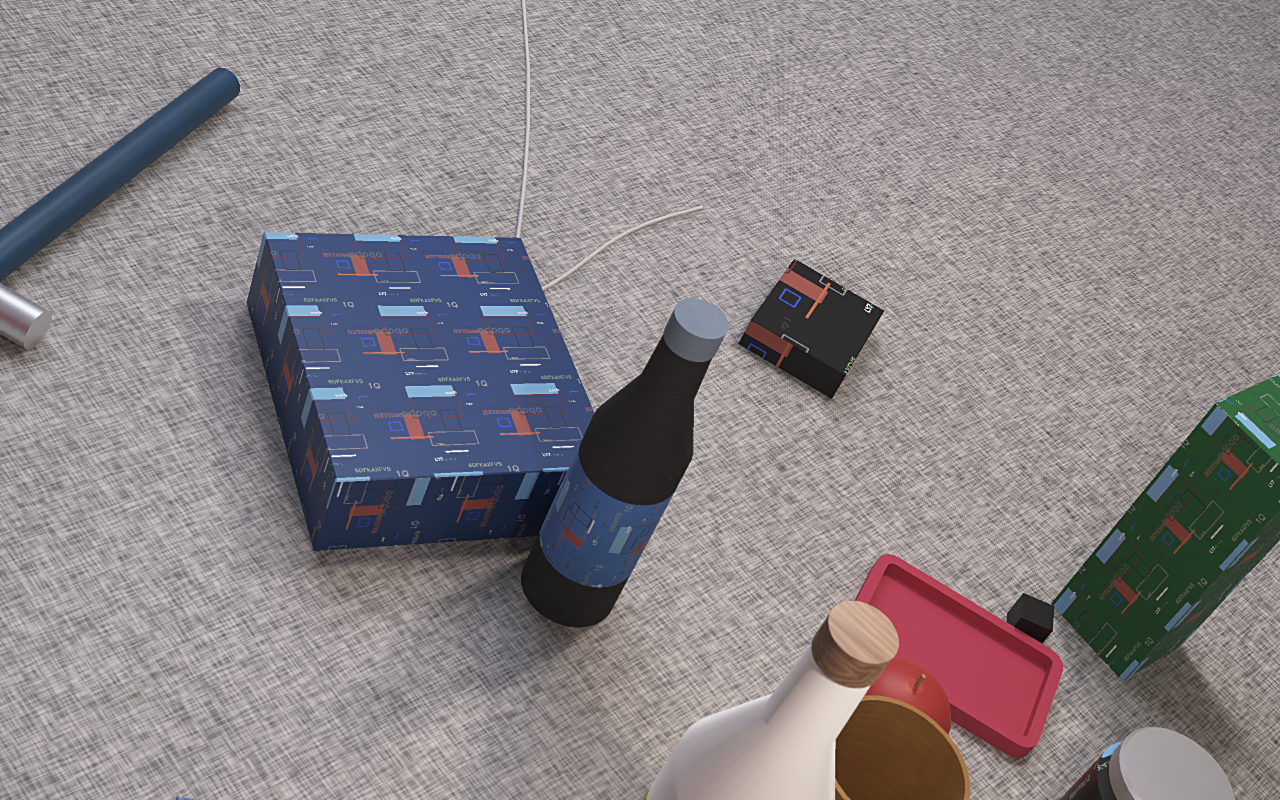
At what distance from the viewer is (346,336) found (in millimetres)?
1019

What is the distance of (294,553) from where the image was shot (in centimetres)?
97.5

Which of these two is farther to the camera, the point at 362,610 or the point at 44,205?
the point at 44,205

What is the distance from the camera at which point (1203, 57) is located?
1854 millimetres

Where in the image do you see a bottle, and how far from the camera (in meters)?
(623, 476), 0.915 meters

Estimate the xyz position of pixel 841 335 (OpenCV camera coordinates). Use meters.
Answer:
(0.149, -0.048, 1.246)

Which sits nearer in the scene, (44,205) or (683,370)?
(683,370)

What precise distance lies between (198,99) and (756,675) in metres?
0.56

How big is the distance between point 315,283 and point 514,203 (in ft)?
0.86

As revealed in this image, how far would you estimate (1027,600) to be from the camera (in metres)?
1.12

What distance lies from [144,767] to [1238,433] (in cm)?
65.4

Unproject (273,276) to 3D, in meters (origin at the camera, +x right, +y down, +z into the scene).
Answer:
(-0.226, -0.076, 1.041)

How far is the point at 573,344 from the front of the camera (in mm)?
1180

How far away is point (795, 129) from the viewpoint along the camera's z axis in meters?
1.47

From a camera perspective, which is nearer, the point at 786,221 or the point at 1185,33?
the point at 786,221

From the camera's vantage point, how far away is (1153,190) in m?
1.61

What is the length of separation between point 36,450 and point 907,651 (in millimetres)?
545

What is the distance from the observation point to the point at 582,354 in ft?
3.86

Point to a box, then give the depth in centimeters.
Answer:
(415, 385), 101.0 centimeters
